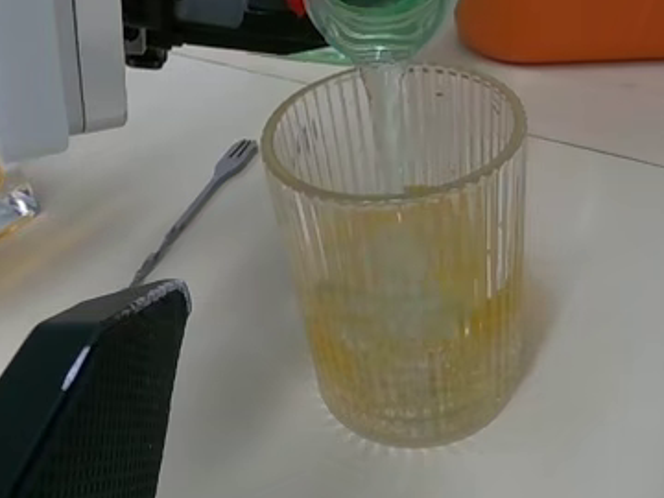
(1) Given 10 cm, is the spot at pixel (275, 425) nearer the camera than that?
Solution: No.
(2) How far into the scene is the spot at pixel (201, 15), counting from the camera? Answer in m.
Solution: Approximately 0.21 m.
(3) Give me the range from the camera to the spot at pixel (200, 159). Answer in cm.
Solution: Approximately 36 cm.
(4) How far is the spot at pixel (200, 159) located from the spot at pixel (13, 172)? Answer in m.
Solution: Approximately 0.08 m.
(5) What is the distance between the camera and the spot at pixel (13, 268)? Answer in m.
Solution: Approximately 0.31 m.
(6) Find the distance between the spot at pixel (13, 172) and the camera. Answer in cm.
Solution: Approximately 33 cm.
